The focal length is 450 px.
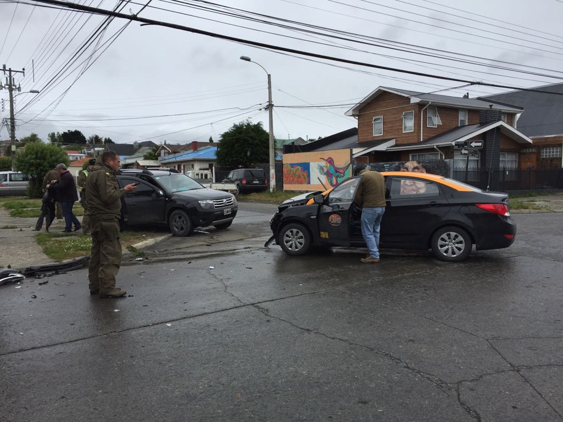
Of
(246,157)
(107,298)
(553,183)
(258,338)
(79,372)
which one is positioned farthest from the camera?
(246,157)

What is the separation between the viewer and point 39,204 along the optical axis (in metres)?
21.5

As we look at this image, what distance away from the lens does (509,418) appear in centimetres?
298

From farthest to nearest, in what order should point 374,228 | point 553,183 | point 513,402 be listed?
point 553,183
point 374,228
point 513,402

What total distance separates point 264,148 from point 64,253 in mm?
33022

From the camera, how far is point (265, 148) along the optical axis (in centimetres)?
4153

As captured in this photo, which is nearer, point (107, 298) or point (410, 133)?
point (107, 298)

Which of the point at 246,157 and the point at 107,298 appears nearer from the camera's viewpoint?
the point at 107,298

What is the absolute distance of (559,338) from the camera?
433 cm

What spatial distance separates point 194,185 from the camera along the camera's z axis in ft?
42.9

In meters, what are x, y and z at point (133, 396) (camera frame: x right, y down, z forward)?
(-1.09, 1.37, 3.37)

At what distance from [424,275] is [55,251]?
7.10 m

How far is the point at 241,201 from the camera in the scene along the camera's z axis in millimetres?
26844

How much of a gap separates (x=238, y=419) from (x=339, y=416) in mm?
672

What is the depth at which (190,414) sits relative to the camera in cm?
311

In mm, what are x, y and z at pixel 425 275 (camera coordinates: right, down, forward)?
(2210, 985, 6992)

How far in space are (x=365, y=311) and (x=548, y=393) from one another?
2174 millimetres

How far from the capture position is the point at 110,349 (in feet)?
14.1

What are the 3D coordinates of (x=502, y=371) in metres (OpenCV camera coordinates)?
(1.78, 1.30, 3.67)

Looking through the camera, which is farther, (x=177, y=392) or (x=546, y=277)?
(x=546, y=277)

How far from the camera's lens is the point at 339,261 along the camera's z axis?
27.3ft

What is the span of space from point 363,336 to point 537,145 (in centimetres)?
3361

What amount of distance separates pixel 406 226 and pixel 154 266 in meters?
4.61
